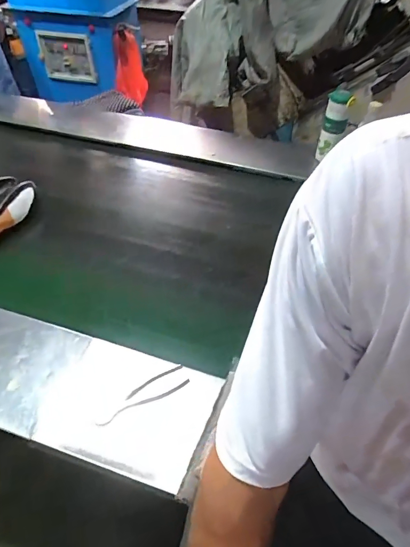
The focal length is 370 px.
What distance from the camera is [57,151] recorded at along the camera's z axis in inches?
52.30

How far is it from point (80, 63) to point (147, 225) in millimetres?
1640

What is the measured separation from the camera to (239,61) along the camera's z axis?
1.55 meters

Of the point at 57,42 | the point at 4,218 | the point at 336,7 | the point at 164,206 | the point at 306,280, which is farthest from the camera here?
the point at 57,42

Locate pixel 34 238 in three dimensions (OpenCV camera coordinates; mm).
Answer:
(-528, -109, 1158)

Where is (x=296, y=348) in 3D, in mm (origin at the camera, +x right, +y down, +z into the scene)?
(66, 54, 270)

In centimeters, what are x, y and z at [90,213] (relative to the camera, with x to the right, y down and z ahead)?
(-37.1, -19.4, 120.7)

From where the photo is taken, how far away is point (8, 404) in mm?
703

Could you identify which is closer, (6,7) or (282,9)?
(282,9)

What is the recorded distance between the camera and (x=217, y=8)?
1544 mm

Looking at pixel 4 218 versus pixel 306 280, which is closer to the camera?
pixel 306 280

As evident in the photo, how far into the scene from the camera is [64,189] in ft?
4.01

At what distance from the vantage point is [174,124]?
1.50 m

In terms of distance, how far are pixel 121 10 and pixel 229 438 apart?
102.68 inches

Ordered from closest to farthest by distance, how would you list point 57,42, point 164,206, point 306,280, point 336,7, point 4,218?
point 306,280
point 4,218
point 164,206
point 336,7
point 57,42

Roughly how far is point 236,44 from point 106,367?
1.41m

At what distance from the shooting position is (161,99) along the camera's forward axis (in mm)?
2449

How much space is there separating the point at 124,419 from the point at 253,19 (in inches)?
61.86

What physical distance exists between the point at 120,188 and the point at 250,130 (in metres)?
0.69

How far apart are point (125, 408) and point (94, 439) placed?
0.07 metres

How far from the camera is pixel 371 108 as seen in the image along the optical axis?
3.940 feet

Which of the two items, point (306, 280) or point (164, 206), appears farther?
point (164, 206)

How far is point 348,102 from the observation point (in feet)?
3.87
